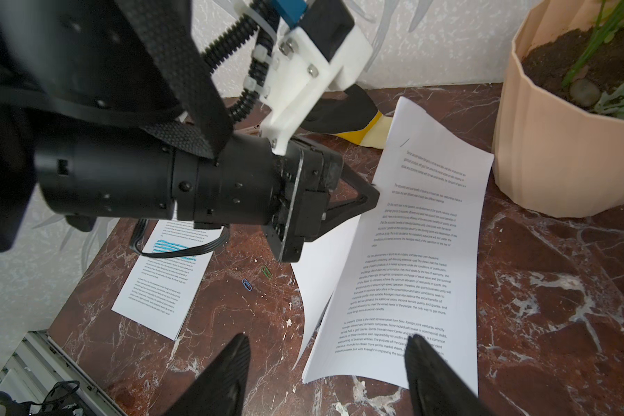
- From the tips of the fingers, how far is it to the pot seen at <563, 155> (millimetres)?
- Looks like 276mm.
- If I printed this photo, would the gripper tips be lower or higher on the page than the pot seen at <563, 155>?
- The gripper tips are lower in the photo.
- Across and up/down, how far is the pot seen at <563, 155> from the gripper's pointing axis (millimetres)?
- Shift 223mm to the right and 32mm up.
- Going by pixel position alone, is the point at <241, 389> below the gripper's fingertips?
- Yes.
